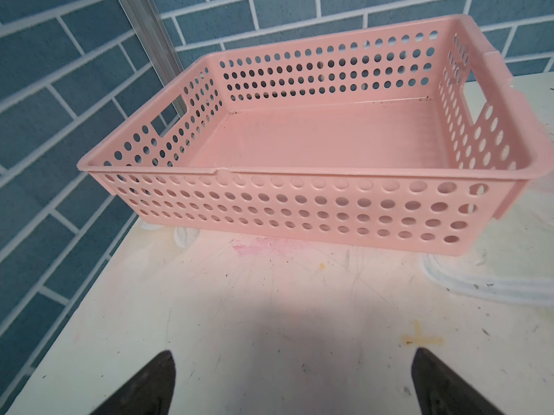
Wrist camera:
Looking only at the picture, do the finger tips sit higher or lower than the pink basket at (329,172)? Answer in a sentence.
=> The finger tips are lower in the picture.
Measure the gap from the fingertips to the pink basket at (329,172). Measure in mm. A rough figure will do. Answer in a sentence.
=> The gap is 95 millimetres.
